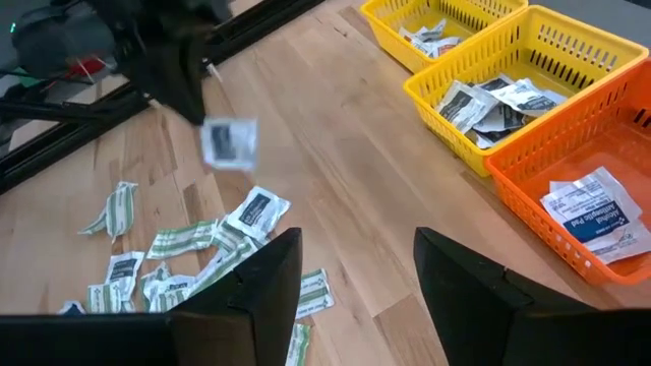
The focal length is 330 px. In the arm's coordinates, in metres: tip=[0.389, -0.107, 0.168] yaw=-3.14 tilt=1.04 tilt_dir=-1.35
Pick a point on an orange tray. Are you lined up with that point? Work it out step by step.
Orange tray: at (595, 136)
Spot straight below the gripper: (427, 341)
Error right in the picture ≈ 0.167 m
Error up in the picture ≈ 0.150 m
Picture right, in the arm's axes = (cos(yaw), sin(yaw)) = (cos(-3.14), sin(-3.14)) = (-1.000, -0.002)
Picture up, in the arm's axes = (-sin(yaw), cos(yaw)) = (0.002, -1.000)
Move = error right × picture right + error up × picture up = 0.167 × (-1.000, -0.002) + 0.150 × (0.002, -1.000) = (-0.167, -0.150) m
New position = tip + move = (0.389, -0.107) + (-0.167, -0.150) = (0.222, -0.257) m
Length of the move = √((-0.167)² + (-0.150)²) = 0.224 m
Lined up (within 0.02 m)? 0.224 ≥ 0.02, so no
